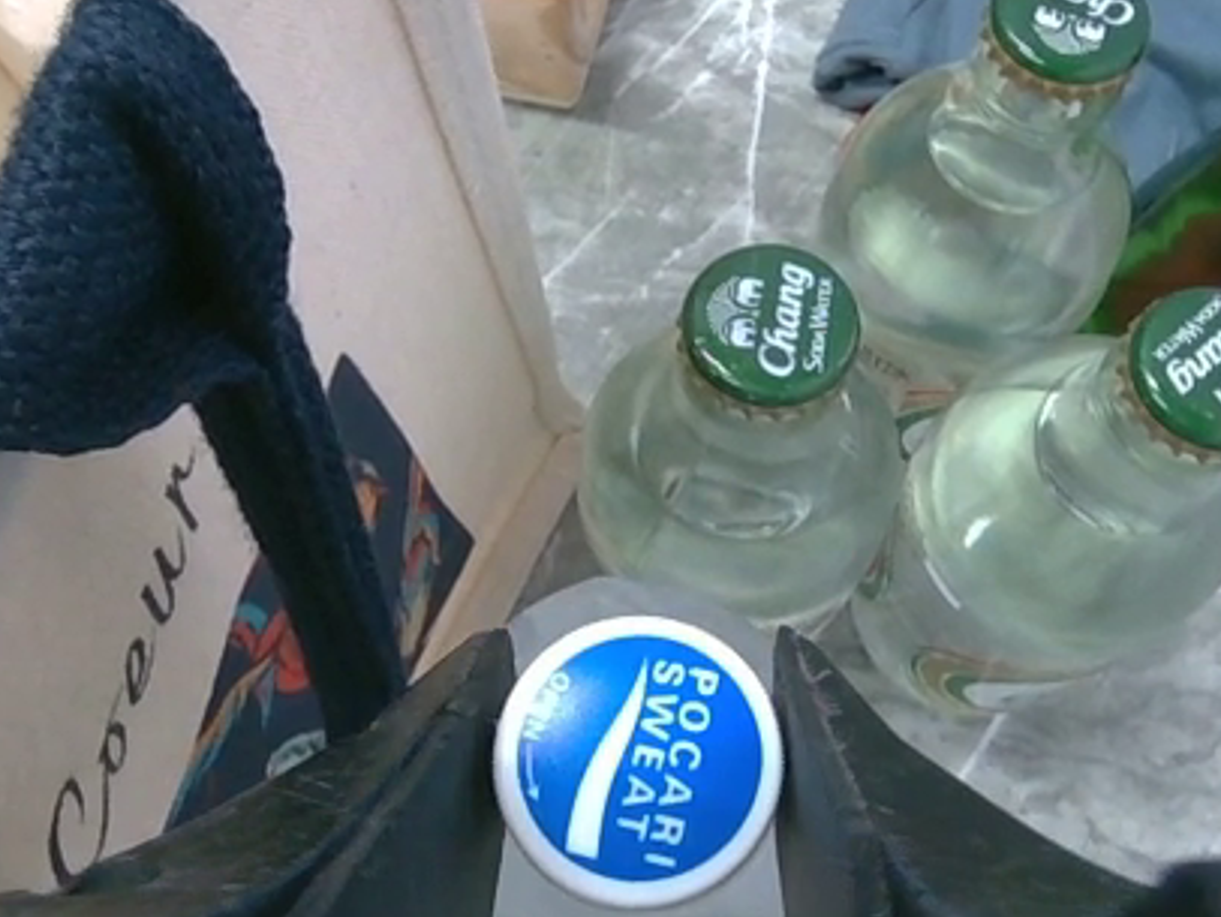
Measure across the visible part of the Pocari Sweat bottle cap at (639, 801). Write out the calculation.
Physical span ≈ 3.0 cm
Opposite edges: (639, 617), (639, 906)
Span in the image = 906 - 617 = 289 px
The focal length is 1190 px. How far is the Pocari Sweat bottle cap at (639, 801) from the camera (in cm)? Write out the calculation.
Distance from the camera = focal length × physical span / span in the image = 1190 × 3.0 / 289 = 12.4 cm
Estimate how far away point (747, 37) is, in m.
0.393
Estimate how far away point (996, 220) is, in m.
0.226
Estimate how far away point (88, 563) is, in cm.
12.6
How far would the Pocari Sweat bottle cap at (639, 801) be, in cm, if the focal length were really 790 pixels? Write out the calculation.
Distance from the camera = focal length × physical span / span in the image = 790 × 3.0 / 289 = 8.2 cm
